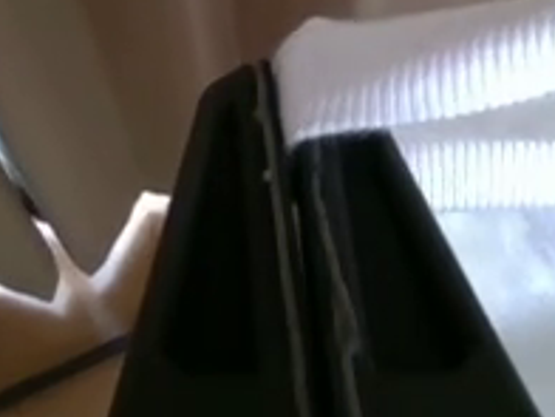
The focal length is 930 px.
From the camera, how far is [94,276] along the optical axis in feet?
4.04

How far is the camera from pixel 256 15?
96.8 cm

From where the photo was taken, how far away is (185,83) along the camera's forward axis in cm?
96.6

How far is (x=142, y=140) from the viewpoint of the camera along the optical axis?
1098 millimetres

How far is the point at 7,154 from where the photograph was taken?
917 millimetres

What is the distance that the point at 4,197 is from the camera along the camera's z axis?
1006 millimetres

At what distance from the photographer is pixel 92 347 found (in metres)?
1.19

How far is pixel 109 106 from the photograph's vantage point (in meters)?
1.00
